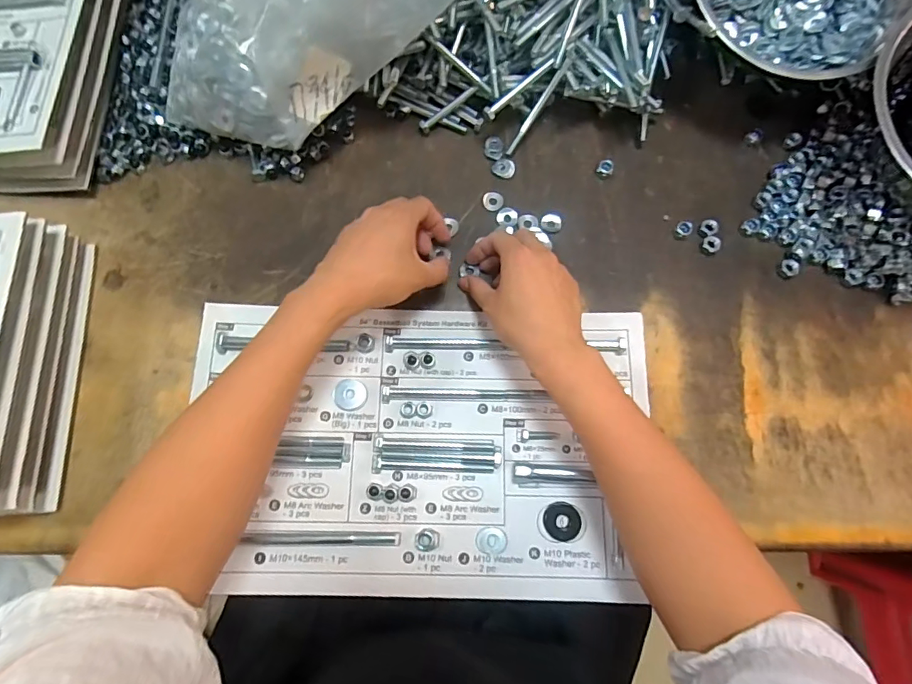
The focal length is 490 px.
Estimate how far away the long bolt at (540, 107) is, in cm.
47.8
